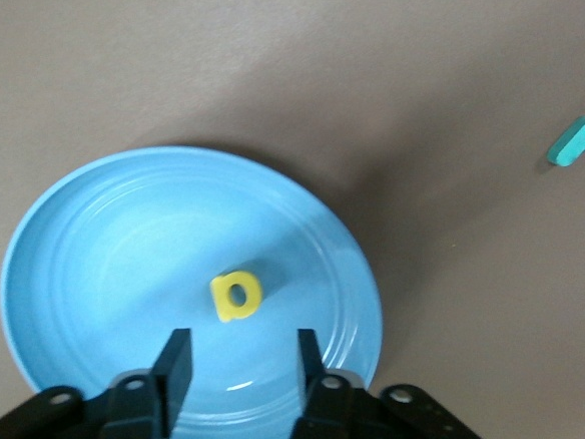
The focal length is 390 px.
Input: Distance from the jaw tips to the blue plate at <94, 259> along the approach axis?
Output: 0.047 metres.
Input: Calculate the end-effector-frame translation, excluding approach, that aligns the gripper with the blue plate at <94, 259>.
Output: Left: 0.083 metres / up: 0.028 metres.
